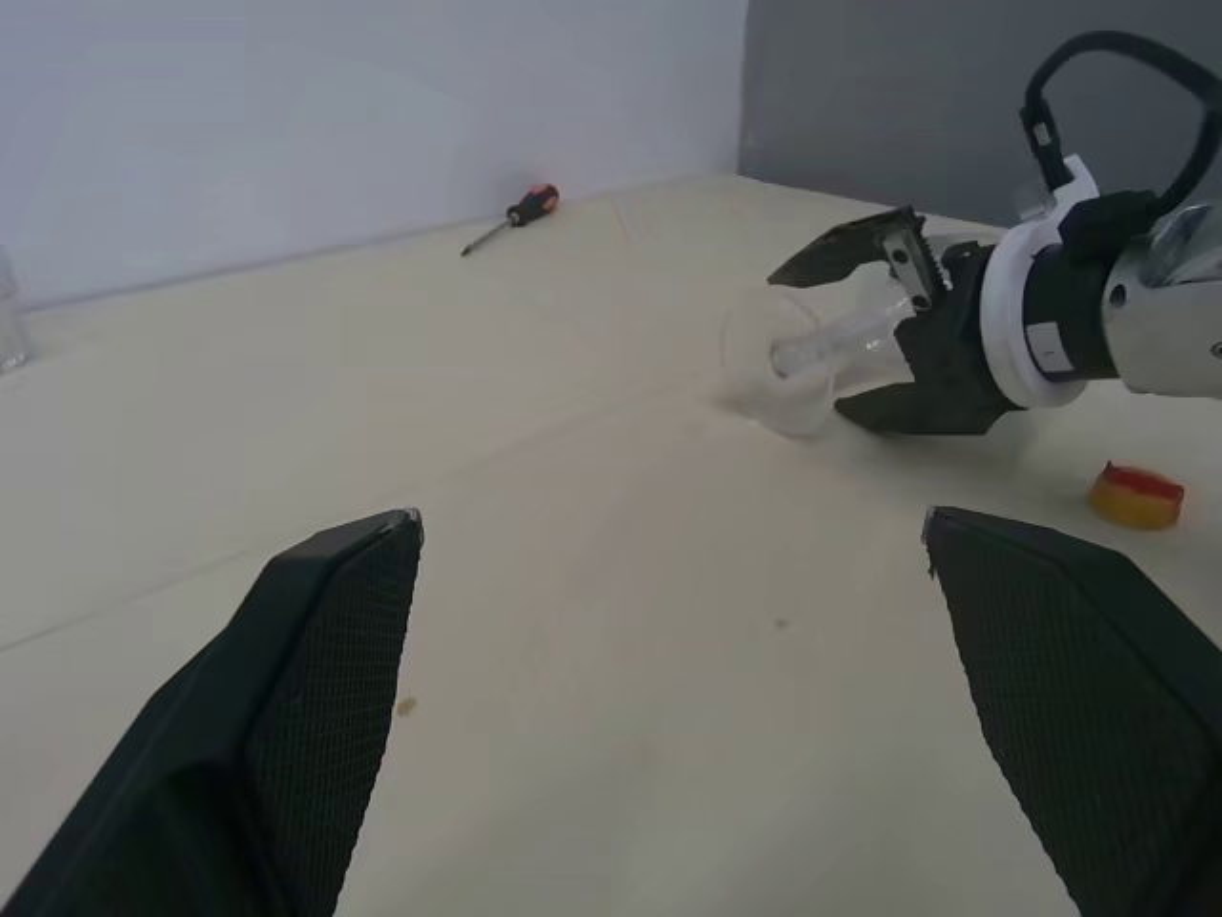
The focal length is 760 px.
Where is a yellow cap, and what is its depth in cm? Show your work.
Pixel: (1135, 497)
Endpoints: (1128, 528), (1142, 470)
Span in the image = √((1142 - 1128)² + (528 - 470)²) = 60 px
Physical span ≈ 2.4 cm
Depth = focal length · physical span / span in the image = 760 · 2.4 / 60 = 30.4 cm
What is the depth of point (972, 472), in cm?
32.4
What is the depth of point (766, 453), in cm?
34.1
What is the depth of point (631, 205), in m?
0.735
